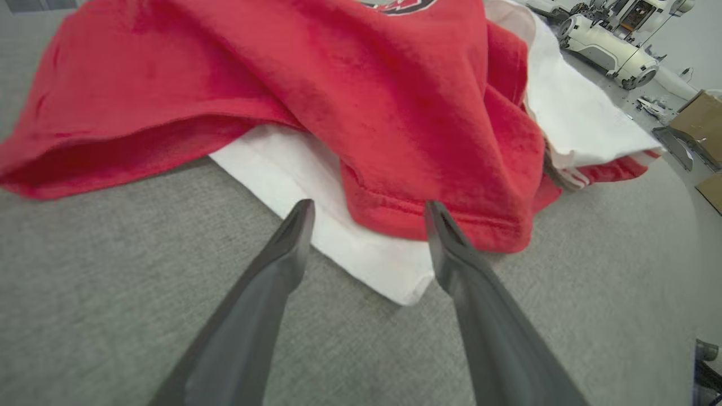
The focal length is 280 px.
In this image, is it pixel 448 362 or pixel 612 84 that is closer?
pixel 448 362

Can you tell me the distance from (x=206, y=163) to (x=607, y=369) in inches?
8.80

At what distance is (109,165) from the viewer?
0.359 ft

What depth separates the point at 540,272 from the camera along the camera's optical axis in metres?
0.154

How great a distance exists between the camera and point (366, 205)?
0.127 metres

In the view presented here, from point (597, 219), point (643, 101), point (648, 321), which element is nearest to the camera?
point (648, 321)

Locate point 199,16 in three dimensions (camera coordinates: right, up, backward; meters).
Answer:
(-0.079, 0.085, -0.129)

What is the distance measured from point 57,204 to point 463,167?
169mm

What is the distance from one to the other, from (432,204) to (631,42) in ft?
9.081

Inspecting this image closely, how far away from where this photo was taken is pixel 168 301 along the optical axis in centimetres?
9.2

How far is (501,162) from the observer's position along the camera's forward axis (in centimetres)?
12.8

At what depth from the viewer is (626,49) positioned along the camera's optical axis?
69.84 inches

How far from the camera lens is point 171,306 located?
91mm

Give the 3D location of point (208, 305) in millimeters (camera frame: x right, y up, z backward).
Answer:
(-54, -40, -94)

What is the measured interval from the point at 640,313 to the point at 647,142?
113 mm

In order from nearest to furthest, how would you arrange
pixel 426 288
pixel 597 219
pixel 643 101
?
pixel 426 288 < pixel 597 219 < pixel 643 101

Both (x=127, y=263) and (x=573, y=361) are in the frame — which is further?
(x=573, y=361)

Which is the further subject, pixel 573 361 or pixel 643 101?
pixel 643 101

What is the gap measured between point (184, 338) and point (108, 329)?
2.3cm

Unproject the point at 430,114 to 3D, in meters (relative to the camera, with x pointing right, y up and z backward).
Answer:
(0.032, 0.037, -0.129)

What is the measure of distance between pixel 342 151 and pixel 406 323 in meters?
0.079

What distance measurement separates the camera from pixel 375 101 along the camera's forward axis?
0.436ft

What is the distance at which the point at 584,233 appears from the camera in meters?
0.191
